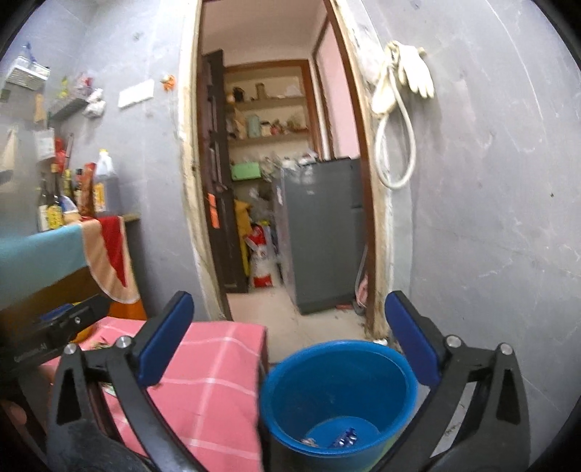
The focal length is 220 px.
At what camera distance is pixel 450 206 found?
54.9 cm

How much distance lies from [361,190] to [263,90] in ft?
4.64

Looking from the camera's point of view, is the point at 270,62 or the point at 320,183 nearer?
the point at 320,183

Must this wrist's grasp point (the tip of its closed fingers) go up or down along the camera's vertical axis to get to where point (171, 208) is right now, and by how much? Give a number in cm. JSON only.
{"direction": "up", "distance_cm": 11.5}

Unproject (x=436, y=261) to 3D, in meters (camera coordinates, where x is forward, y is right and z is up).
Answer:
(0.648, 0.527, -0.107)

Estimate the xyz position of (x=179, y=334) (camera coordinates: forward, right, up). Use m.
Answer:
(0.087, -0.050, -0.049)

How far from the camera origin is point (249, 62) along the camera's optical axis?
1.69 m

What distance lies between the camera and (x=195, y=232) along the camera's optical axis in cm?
75.0

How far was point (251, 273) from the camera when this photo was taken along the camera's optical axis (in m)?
1.70

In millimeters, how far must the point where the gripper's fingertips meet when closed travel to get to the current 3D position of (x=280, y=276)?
1644

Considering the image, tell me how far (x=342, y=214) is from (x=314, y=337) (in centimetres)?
65.8

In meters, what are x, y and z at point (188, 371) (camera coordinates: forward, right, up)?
(0.261, -0.147, -0.212)

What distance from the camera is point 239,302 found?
1.50 metres

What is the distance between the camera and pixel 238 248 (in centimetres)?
159.7

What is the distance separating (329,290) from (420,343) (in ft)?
3.96

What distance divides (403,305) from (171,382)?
0.32m

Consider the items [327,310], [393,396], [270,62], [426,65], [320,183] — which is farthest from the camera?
[270,62]

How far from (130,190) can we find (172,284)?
39.8cm

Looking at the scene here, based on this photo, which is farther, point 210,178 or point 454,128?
point 210,178

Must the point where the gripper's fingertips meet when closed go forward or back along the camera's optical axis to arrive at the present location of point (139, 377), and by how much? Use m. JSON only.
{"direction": "back", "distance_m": 0.078}

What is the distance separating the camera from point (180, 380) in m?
0.24

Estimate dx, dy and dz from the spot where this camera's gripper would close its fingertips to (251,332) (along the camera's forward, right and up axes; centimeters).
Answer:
(24.6, -6.6, -15.0)

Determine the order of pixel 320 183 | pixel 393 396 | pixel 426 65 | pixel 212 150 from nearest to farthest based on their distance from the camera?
1. pixel 393 396
2. pixel 426 65
3. pixel 320 183
4. pixel 212 150

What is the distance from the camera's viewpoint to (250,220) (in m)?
1.77

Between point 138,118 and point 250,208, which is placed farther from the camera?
point 250,208

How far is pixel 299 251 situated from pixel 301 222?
15.4 cm

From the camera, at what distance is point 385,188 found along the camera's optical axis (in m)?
0.77
